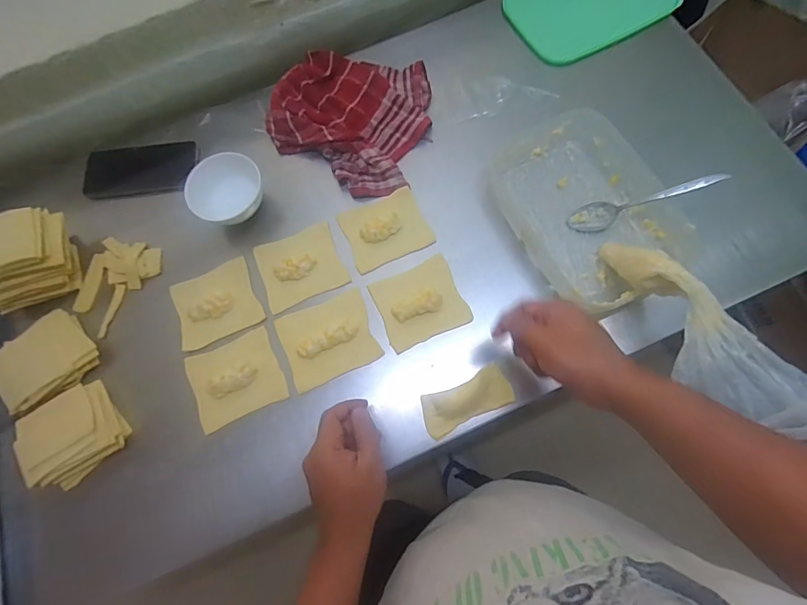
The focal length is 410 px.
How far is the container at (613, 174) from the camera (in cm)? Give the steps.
Opposite edges: (511, 143), (629, 301)
Actual span ≈ 25.9 cm
Span in pixels = √((629 − 511)² + (301 − 143)²) = 197 px
Distance from the camera = focal length × actual span ÷ span in pixels = 410 × 25.9 ÷ 197 = 53.9 cm
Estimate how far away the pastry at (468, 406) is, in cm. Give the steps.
Opposite edges: (424, 421), (507, 379)
Actual span ≈ 11.1 cm
Span in pixels = √((507 − 424)² + (421 − 379)²) = 93 px
Distance from the camera = focal length × actual span ÷ span in pixels = 410 × 11.1 ÷ 93 = 48.9 cm
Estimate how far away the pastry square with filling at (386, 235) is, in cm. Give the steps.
Opposite edges: (350, 246), (422, 214)
Actual span ≈ 10.7 cm
Span in pixels = √((422 − 350)² + (246 − 214)²) = 79 px
Distance from the camera = focal length × actual span ÷ span in pixels = 410 × 10.7 ÷ 79 = 55.5 cm
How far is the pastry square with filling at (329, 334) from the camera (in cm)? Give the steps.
Opposite edges: (285, 353), (368, 321)
Actual span ≈ 11.2 cm
Span in pixels = √((368 − 285)² + (353 − 321)²) = 89 px
Distance from the camera = focal length × actual span ÷ span in pixels = 410 × 11.2 ÷ 89 = 51.6 cm
